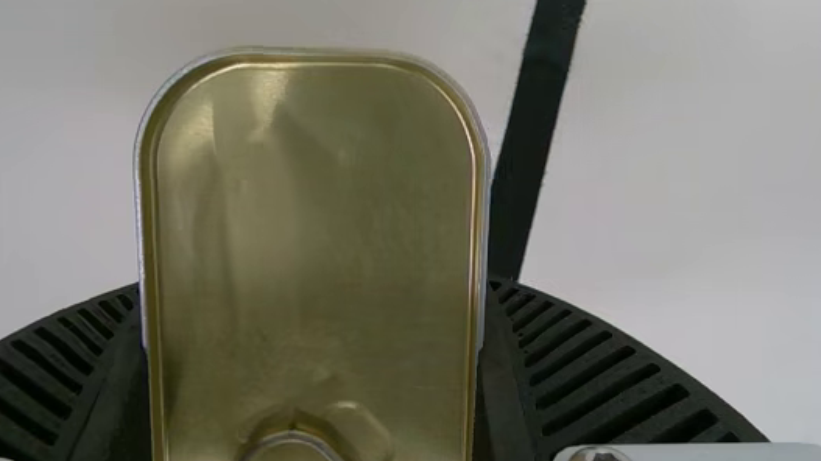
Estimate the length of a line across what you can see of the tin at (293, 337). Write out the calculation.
True span ≈ 5.2 cm
Endpoints: (144, 337), (479, 337)
Span in pixels = 479 − 144 = 335 px
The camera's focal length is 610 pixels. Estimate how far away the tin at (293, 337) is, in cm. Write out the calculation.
Depth = focal length × true span ÷ span in pixels = 610 × 5.2 ÷ 335 = 9.5 cm
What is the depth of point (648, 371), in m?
0.087
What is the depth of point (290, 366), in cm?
9.5
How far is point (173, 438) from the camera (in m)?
0.096
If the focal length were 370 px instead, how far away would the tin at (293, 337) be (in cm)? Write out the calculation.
Depth = focal length × true span ÷ span in pixels = 370 × 5.2 ÷ 335 = 5.7 cm
